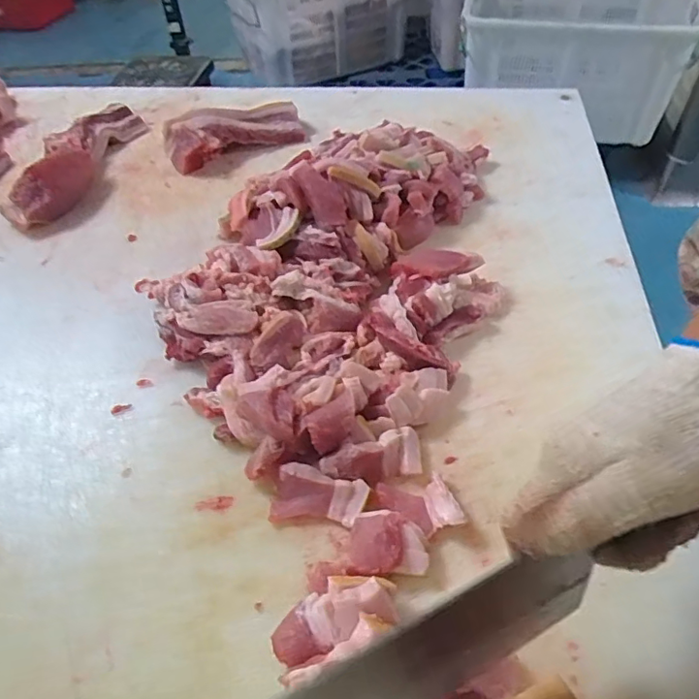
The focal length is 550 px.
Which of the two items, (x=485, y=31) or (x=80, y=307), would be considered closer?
(x=80, y=307)

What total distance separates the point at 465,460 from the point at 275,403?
0.165m

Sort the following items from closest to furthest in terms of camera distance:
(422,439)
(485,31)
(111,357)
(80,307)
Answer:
(422,439)
(111,357)
(80,307)
(485,31)

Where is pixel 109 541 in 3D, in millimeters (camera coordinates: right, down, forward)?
(-188, 150, 420)

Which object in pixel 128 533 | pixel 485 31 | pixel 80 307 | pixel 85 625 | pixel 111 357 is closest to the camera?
pixel 85 625

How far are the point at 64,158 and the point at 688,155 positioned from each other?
5.953 ft

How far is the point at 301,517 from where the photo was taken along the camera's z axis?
423 millimetres

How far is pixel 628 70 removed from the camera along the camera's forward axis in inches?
64.91

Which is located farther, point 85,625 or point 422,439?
point 422,439

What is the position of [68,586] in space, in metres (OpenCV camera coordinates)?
(-0.211, 0.178, 0.401)

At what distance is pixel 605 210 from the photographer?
26.42 inches

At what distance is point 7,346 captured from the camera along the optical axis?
1.883 ft

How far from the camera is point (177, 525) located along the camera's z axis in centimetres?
42.4

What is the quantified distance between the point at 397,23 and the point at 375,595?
7.876 feet

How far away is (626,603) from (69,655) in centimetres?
38.1

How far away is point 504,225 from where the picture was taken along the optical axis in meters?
0.668

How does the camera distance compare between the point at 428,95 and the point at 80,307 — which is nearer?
the point at 80,307

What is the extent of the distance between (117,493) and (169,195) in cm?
44.9

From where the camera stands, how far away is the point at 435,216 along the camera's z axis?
66.2 cm

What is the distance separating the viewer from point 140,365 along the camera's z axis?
542 millimetres

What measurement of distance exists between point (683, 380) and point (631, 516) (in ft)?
0.234

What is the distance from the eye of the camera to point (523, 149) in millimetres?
783

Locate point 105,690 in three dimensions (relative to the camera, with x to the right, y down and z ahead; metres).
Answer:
(-0.161, 0.225, 0.351)
